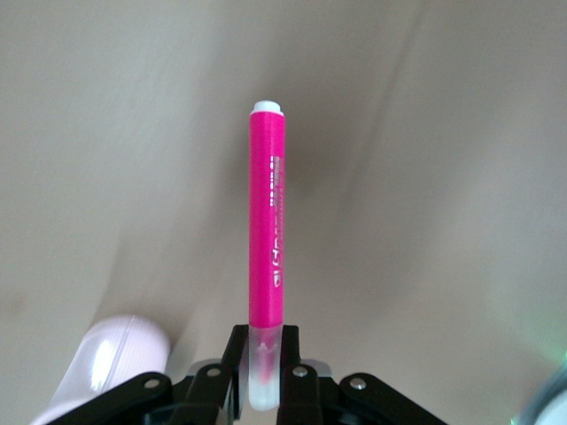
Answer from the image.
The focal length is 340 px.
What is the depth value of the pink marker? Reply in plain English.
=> Looking through the camera, the pink marker is about 14.3cm away.
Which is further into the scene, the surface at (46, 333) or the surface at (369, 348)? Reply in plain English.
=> Depth comparison of the surface at (46, 333) and the surface at (369, 348): the farther is the surface at (369, 348).
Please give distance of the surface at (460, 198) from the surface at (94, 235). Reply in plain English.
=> The surface at (460, 198) and the surface at (94, 235) sit about 33.0cm from each other.
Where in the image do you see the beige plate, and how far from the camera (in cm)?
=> I can't answer that: there isn't a beige plate in the photo.
